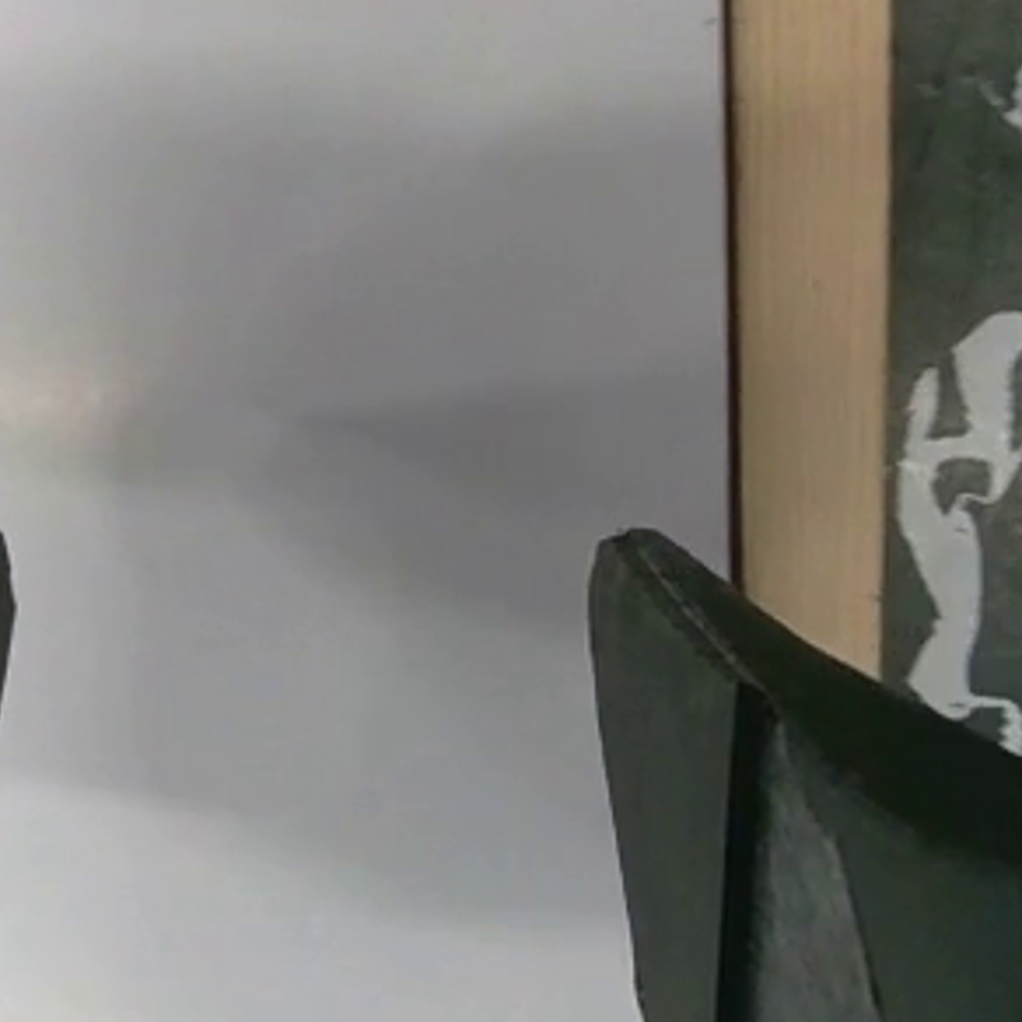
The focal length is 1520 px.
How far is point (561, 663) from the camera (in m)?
0.195
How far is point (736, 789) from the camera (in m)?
0.095
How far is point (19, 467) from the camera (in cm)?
20.2
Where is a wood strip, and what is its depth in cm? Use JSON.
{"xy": [796, 502], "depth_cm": 16.8}
